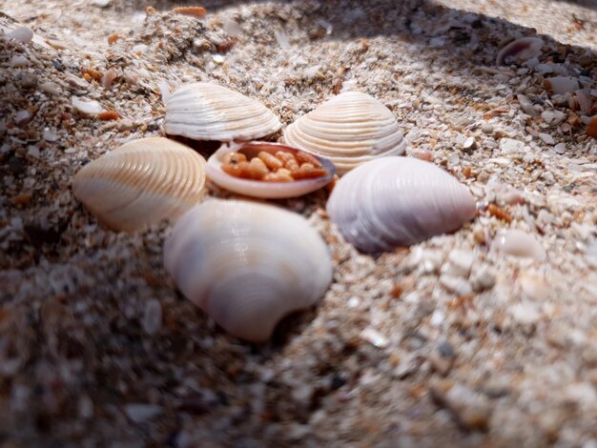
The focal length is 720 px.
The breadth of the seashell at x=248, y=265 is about 2.6 cm.
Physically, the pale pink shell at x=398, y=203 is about 2.4 cm in length.
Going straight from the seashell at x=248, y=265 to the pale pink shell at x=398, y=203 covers 2.8 cm.
